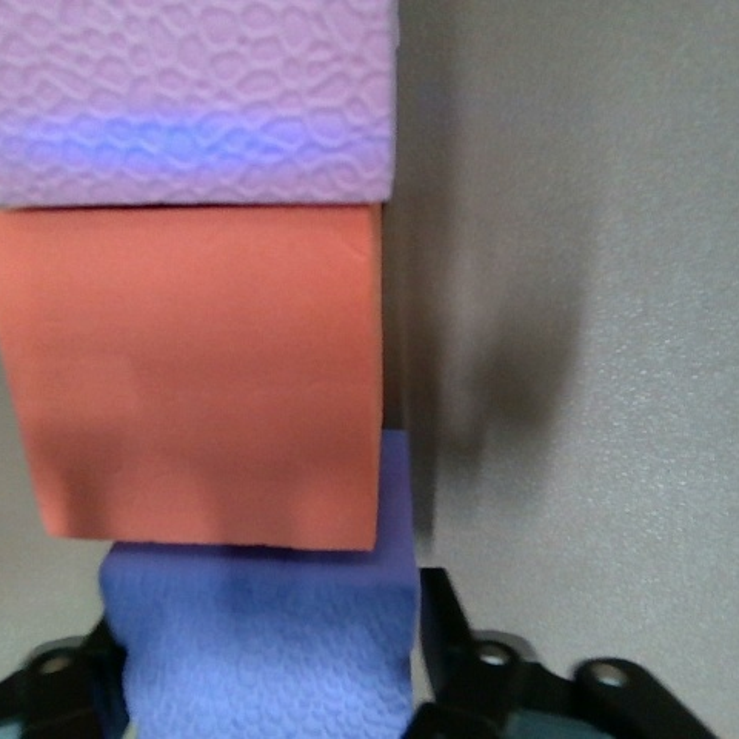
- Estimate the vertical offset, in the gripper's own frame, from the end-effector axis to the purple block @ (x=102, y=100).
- 10.6 centimeters up
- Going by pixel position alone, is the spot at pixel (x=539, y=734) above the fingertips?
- No
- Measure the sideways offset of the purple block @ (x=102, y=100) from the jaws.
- 2.1 centimeters to the left
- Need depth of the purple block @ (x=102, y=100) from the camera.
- Roughly 8.1 centimeters
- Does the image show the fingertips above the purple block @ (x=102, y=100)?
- No
